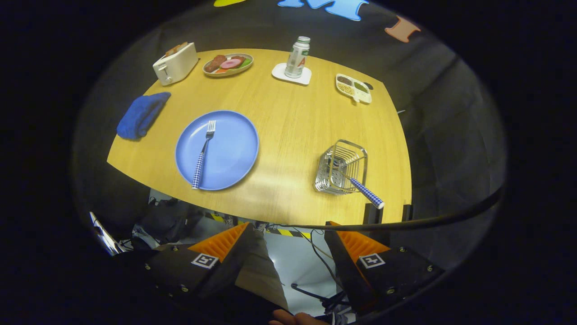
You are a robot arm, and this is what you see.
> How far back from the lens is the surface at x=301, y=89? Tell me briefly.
Roughly 0.416 metres.
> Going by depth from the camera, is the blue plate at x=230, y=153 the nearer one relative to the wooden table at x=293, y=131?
Yes
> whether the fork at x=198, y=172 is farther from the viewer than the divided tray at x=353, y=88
No
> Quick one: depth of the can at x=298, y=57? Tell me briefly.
Roughly 0.320 metres.
